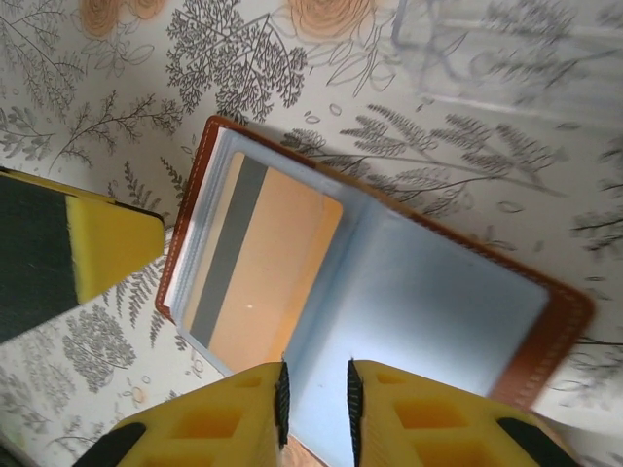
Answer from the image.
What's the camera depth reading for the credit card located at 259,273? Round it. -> 15 cm, roughly.
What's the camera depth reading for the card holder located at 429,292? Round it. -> 12 cm, roughly.
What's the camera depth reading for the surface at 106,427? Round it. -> 24 cm, roughly.
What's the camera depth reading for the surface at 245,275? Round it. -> 16 cm, roughly.
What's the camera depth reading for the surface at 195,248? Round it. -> 17 cm, roughly.
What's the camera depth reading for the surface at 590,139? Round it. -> 11 cm, roughly.
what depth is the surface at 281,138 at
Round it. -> 16 cm or so.
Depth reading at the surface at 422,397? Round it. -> It's roughly 7 cm from the lens.
